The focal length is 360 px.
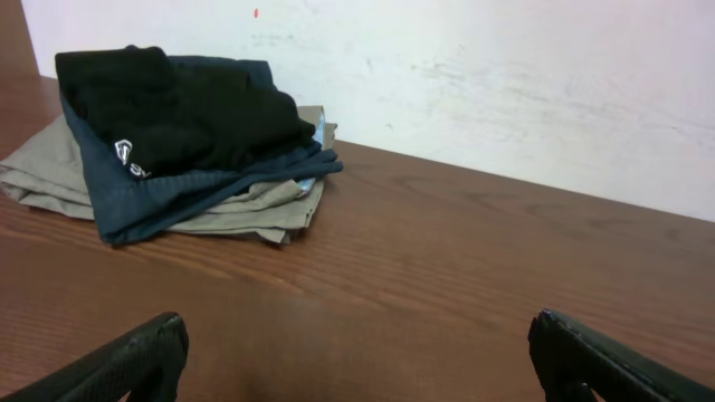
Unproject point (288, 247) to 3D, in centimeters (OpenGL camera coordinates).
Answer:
(-7.2, -4.5, -36.2)

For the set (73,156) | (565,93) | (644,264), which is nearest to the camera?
(73,156)

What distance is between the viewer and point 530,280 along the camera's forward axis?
396 mm

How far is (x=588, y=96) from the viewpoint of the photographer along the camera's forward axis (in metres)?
0.541

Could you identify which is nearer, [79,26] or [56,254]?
[56,254]

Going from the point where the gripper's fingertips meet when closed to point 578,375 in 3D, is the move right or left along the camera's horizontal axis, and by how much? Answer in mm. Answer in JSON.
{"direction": "right", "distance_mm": 48}

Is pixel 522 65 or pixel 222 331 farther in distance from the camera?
pixel 522 65

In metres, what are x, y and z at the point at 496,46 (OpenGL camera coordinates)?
(0.194, 0.222, -0.515)

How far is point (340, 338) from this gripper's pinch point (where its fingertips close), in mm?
204

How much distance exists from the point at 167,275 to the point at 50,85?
19.04 inches

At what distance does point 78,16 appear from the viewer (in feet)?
1.768

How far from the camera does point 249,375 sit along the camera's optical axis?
24.6 cm

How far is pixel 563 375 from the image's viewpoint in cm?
8.3

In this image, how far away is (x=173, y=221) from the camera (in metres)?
0.332

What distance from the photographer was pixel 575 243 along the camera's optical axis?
48.3 centimetres

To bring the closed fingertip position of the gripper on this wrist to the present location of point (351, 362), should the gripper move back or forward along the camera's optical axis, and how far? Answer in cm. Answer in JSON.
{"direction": "forward", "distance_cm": 17.5}

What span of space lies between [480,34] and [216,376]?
1.696 ft

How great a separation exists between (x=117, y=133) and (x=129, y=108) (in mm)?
33

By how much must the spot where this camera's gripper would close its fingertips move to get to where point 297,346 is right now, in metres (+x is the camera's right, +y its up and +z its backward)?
(-0.046, -0.075, -0.177)

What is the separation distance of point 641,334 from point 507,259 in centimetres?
14.3

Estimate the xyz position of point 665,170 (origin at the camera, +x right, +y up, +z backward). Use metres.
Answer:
(0.502, 0.052, -0.591)

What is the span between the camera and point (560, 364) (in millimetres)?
83

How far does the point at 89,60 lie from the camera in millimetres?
343

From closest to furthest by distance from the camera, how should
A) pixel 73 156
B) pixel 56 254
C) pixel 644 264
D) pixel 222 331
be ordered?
pixel 222 331 < pixel 56 254 < pixel 73 156 < pixel 644 264

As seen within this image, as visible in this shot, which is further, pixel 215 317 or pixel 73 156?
pixel 73 156

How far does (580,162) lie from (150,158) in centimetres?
61.4

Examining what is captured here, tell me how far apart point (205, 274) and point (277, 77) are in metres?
0.355
